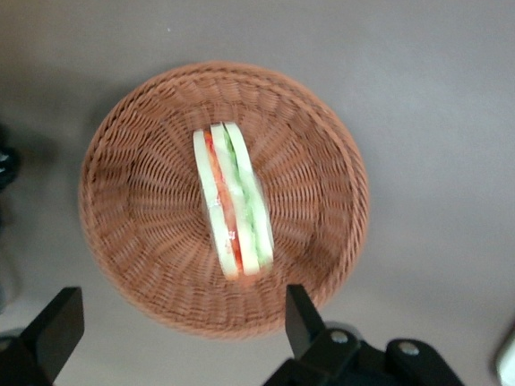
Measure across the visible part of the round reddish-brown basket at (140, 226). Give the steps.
Physical span ≈ 28.7 cm
Edge pixels: (98, 261), (350, 135)
Span in pixels = √((350 − 98)² + (261 − 135)²) = 282 px
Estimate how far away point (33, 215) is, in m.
0.419
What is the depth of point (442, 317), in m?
0.418
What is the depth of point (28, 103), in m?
0.387
